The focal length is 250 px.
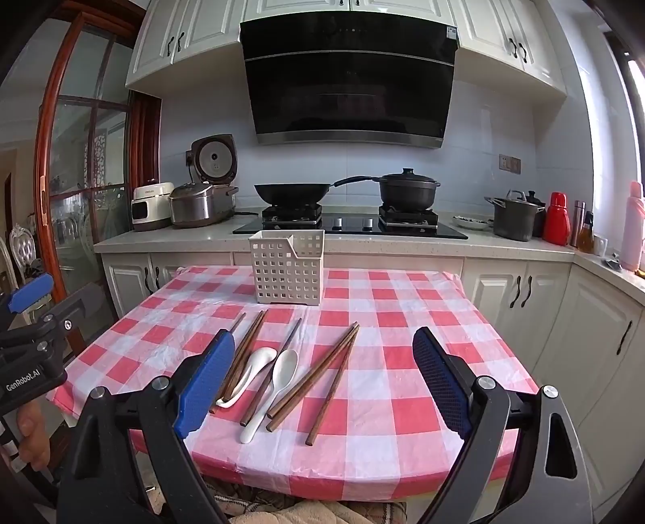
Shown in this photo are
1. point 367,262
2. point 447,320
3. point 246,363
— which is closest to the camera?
point 246,363

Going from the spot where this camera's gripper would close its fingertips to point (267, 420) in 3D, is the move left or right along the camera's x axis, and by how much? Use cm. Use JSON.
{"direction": "left", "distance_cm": 7.0}

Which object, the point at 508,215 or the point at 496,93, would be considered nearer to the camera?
the point at 508,215

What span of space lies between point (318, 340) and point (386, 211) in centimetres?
65.3

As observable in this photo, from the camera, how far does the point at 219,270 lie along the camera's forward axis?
2.460 ft

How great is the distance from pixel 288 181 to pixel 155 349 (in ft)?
3.55

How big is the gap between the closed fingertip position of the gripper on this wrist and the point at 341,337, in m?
0.31

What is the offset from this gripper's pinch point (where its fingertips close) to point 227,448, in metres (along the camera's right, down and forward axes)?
(-0.110, 0.169, 0.081)

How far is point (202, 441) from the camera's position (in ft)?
0.69

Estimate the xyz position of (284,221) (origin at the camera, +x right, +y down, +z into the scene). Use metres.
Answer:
(-0.153, -0.174, 0.942)

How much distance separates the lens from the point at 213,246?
75.3 cm

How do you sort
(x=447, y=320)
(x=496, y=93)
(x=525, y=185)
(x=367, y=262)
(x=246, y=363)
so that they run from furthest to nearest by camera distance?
(x=525, y=185) > (x=496, y=93) > (x=367, y=262) > (x=447, y=320) > (x=246, y=363)

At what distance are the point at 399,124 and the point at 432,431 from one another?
1.18 metres

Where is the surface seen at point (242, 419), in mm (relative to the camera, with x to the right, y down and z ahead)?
(-98, 185, 249)

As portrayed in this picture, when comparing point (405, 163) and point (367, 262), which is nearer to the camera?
point (367, 262)

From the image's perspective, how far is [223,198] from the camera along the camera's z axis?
1.05m

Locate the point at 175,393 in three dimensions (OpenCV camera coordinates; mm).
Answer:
(-50, 43, 65)

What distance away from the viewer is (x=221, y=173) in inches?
46.44

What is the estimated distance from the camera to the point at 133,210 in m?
0.95

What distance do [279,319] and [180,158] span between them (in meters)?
1.34

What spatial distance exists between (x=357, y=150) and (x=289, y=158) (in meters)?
0.35

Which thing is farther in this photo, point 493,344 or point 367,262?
point 367,262

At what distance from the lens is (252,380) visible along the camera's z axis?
32.1cm

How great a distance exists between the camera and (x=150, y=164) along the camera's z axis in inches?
47.21

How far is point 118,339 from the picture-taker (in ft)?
1.21

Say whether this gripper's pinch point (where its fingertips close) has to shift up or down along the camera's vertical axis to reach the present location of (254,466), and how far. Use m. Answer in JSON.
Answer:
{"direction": "down", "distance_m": 0.175}

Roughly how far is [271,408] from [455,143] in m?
1.43
